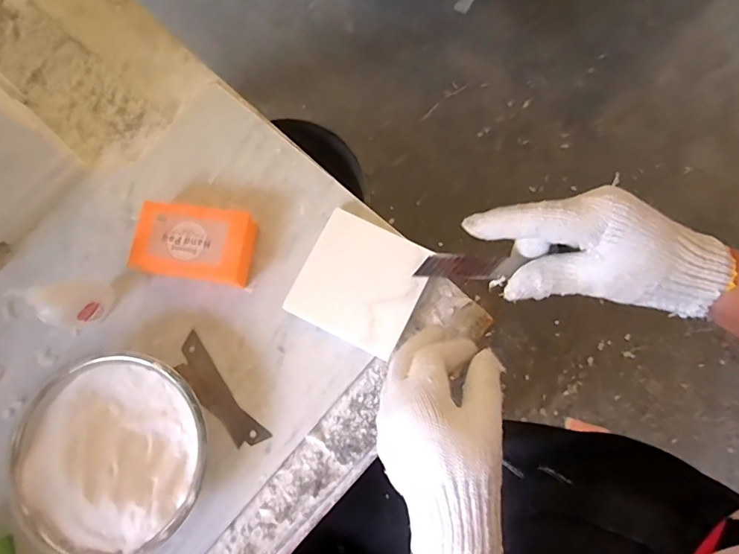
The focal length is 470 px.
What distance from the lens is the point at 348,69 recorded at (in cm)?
144.4

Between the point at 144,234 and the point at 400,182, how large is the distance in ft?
3.366

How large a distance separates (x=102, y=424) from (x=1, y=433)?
0.105m

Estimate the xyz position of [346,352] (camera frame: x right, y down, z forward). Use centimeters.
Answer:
(-1.9, 6.3, 39.3)

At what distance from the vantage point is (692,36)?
4.946 ft

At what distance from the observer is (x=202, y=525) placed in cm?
37.8

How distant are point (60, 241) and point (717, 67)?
5.976 ft

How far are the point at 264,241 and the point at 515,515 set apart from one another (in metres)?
0.317

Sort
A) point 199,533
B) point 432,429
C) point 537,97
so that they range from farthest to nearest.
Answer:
point 537,97 > point 199,533 > point 432,429

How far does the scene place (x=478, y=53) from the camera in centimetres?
135.9

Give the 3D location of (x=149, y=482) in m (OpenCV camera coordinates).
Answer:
(-0.166, 0.155, 0.354)

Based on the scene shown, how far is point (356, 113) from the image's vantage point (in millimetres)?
1421

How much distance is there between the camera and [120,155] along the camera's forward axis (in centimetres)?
45.3

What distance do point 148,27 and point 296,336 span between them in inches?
14.46

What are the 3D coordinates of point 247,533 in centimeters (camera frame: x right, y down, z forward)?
(-10.0, 21.0, 38.4)

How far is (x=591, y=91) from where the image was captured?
1.381 metres

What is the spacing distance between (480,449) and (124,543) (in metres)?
0.269

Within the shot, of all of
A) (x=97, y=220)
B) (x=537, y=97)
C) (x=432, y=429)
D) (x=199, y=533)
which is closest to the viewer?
(x=432, y=429)

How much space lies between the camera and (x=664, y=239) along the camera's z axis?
0.290 meters

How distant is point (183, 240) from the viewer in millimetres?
393

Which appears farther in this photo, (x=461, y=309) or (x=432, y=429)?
(x=461, y=309)

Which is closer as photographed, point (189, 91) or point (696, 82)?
point (189, 91)

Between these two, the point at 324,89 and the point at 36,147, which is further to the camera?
the point at 324,89
